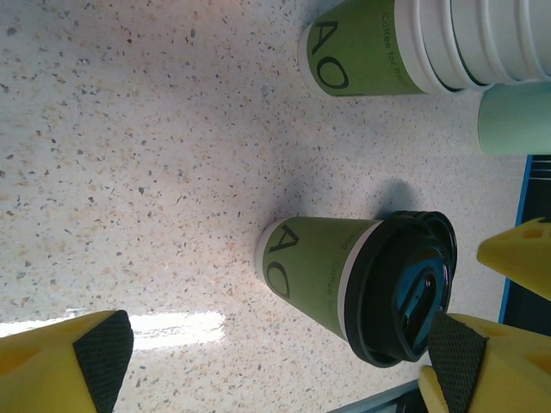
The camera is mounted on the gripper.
<question>Approach-axis distance from fingertips to the black lid near (x=385, y=322), please.
a) 5.6 cm
b) 2.6 cm
c) 1.2 cm</question>
<answer>a</answer>
<question>The green paper cup near (x=362, y=49): left or right of the hand?
a) right
b) left</question>
<answer>a</answer>
<question>The black lid near (x=385, y=322) sits on which side of the fingers, left or right?
a) left
b) right</question>
<answer>b</answer>
<question>How far is the green paper cup near (x=362, y=49) beyond where the jaws currently end, along the gripper axis?
a) 8.6 cm
b) 33.8 cm
c) 17.1 cm</question>
<answer>c</answer>
